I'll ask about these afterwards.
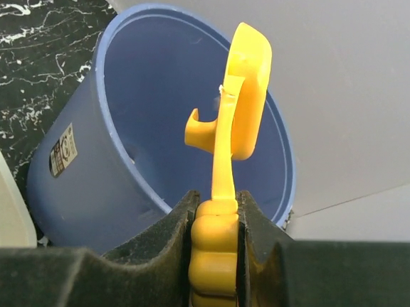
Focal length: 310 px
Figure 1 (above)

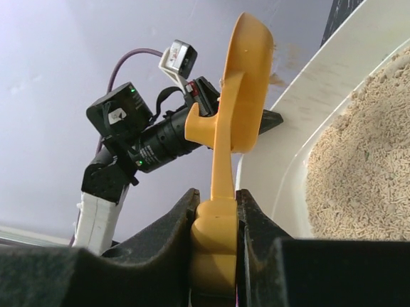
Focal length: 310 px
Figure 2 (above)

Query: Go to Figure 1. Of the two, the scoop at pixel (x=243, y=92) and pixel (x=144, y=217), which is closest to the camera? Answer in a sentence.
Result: It looks like the scoop at pixel (x=243, y=92) is nearer.
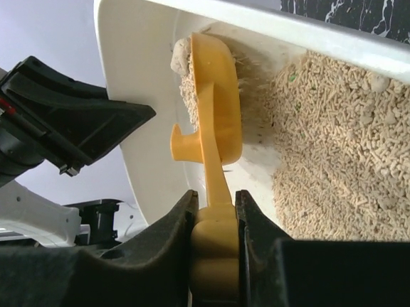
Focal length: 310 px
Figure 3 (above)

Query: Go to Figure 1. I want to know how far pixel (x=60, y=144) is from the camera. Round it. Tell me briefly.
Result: Estimated at 29 centimeters.
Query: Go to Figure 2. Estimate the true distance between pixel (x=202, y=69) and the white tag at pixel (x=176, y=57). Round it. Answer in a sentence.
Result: The distance is about 39 centimeters.
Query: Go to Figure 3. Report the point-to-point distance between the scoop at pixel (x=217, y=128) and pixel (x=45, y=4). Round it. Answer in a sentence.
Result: I'd say 63 centimeters.
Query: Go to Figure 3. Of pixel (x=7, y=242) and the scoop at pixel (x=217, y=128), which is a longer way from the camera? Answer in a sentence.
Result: That would be pixel (x=7, y=242).
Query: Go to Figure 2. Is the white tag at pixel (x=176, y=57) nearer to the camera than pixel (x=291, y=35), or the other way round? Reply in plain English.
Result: The white tag at pixel (x=176, y=57), by the look of it.
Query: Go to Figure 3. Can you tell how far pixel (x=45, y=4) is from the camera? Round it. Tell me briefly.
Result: About 65 centimeters from the camera.
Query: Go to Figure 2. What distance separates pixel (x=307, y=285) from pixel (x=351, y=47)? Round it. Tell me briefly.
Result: Roughly 38 centimeters.
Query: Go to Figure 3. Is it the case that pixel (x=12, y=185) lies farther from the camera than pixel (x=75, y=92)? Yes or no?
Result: yes
